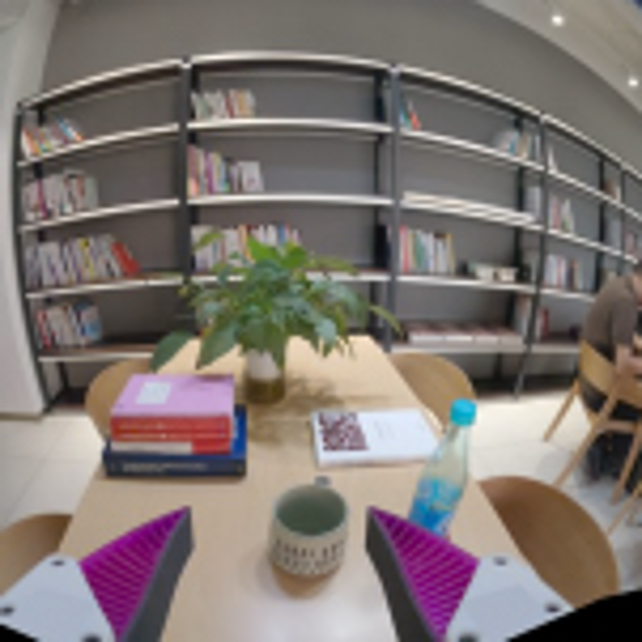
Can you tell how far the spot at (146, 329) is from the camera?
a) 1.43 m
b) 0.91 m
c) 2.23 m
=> c
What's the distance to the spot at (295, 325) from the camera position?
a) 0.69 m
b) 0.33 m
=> a
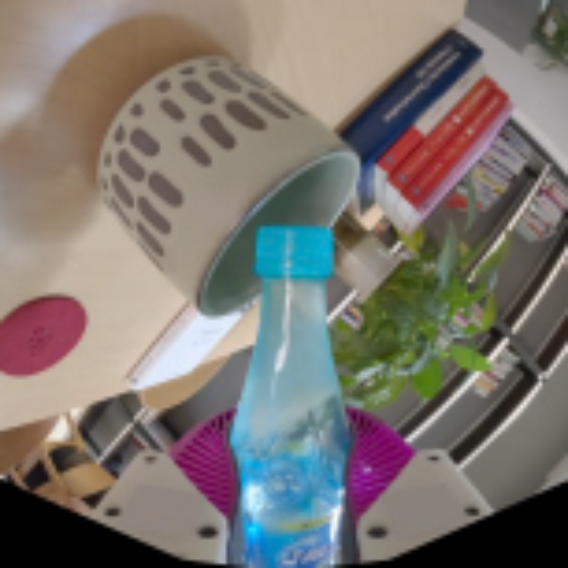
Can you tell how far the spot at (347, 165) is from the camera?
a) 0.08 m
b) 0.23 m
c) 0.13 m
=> c
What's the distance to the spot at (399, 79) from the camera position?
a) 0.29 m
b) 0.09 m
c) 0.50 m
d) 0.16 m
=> a
